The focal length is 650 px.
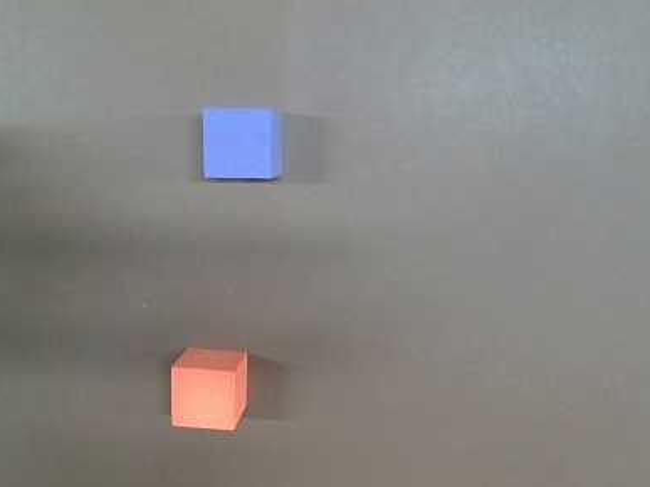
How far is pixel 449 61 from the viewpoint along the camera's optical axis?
1.959 ft

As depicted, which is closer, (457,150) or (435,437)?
(457,150)

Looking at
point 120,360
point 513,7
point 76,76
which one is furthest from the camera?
point 120,360

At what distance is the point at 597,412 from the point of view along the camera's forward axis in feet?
2.080

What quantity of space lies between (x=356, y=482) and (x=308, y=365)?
0.140 metres

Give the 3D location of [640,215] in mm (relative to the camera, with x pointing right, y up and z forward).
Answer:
(297, 26, 600)

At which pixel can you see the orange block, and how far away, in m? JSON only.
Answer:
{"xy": [210, 390], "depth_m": 0.614}

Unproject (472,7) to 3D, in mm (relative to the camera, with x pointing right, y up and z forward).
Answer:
(133, 210, 588)

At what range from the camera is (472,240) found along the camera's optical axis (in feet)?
2.037

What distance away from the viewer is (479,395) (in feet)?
2.114

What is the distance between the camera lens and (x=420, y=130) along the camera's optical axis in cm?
61.0

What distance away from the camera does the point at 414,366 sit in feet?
2.123

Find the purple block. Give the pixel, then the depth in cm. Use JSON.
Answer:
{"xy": [241, 143], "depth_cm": 57.2}

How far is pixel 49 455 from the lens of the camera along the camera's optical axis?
70.8 centimetres

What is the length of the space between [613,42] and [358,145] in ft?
0.804

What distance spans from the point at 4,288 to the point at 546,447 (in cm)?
58.3

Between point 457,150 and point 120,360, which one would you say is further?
point 120,360

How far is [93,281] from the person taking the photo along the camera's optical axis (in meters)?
0.669

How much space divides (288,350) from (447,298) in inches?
6.65
